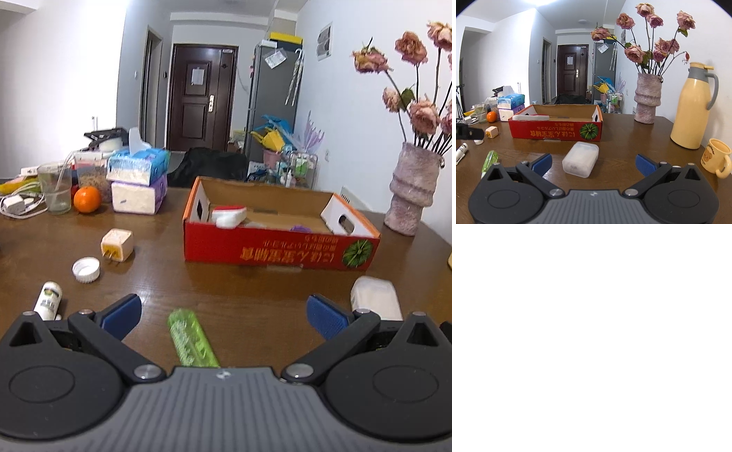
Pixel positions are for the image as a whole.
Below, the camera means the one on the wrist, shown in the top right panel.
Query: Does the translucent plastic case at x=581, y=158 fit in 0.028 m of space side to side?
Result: No
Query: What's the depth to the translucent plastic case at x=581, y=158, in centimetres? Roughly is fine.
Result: 27 cm
